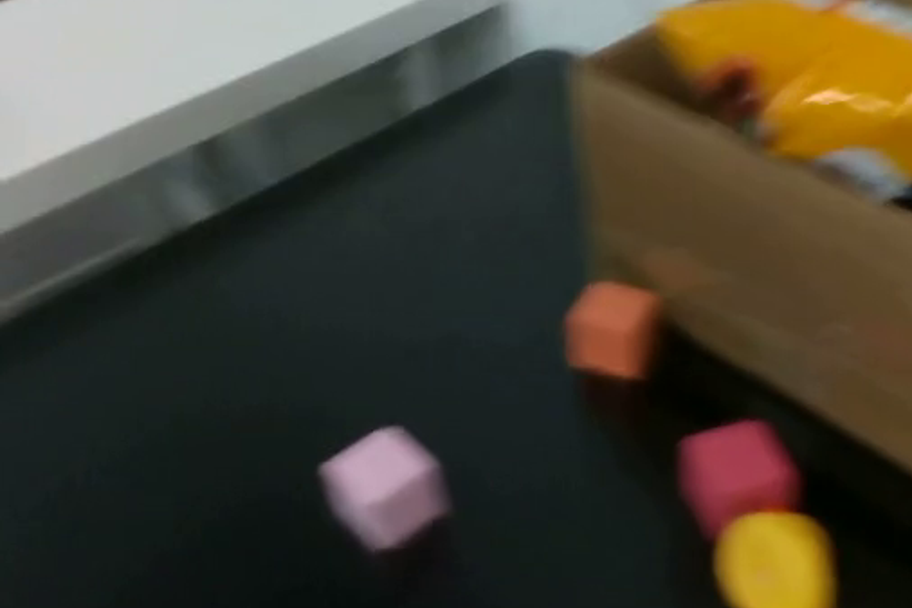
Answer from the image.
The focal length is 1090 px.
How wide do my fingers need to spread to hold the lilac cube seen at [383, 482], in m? 0.052 metres
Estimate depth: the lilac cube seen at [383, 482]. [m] 0.477 metres
